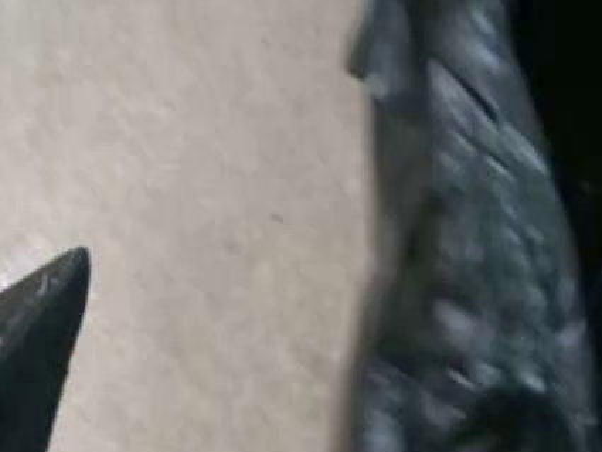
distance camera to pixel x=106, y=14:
39 cm
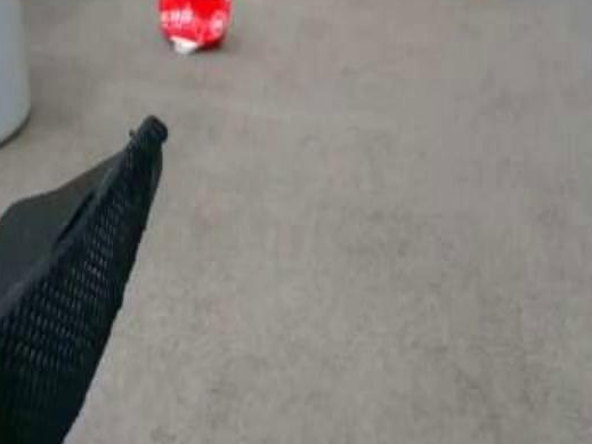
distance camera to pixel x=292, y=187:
75 cm
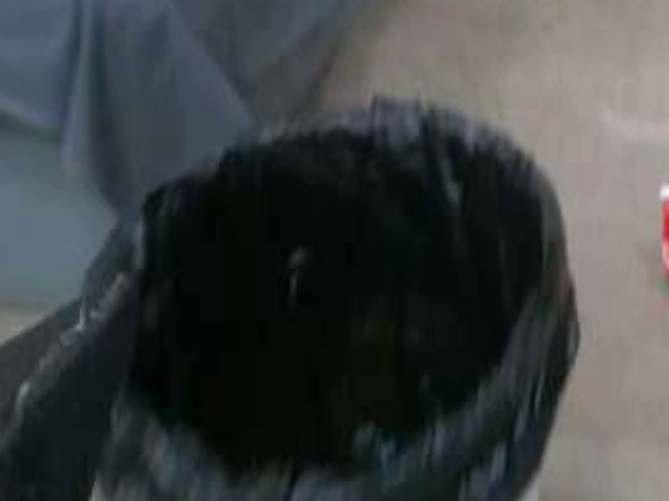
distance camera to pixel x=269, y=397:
54 cm
